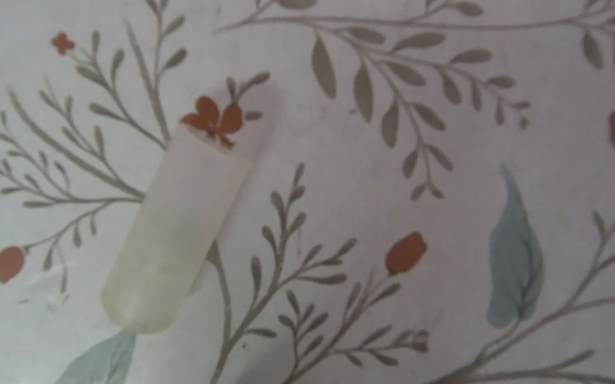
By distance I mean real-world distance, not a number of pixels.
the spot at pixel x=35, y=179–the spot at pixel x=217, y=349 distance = 5 cm
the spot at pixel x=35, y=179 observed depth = 8 cm
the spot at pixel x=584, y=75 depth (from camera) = 9 cm
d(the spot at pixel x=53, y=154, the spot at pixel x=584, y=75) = 11 cm
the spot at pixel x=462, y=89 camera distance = 9 cm
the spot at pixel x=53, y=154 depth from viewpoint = 8 cm
